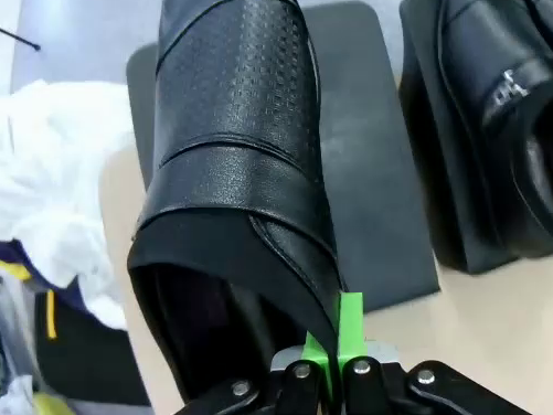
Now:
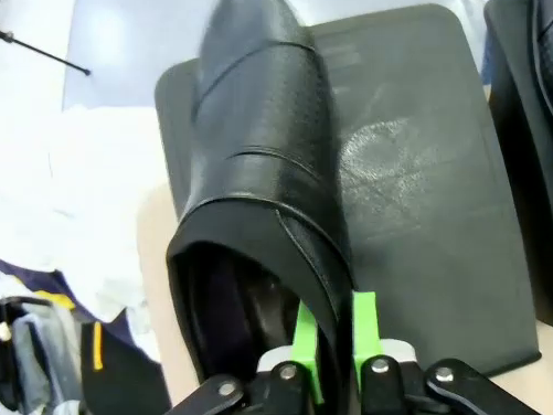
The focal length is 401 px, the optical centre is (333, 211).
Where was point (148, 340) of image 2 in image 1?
[100, 304]
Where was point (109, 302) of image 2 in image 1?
[64, 267]
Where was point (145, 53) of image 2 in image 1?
[93, 28]
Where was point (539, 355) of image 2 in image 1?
[438, 289]
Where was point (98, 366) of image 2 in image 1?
[52, 336]
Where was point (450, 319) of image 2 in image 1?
[362, 255]
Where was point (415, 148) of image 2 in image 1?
[334, 117]
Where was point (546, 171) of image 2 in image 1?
[444, 138]
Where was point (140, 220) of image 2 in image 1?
[102, 181]
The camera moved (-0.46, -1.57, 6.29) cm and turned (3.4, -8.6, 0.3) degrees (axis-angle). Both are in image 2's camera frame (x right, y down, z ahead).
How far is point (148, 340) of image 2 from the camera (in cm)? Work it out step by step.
Match in image 1: (100, 304)
Lens distortion: too large to triangulate
Estimated depth ≈ 73.2 cm
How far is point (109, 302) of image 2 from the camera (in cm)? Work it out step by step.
Match in image 1: (64, 267)
Lens distortion: too large to triangulate
Estimated depth ≈ 66.9 cm
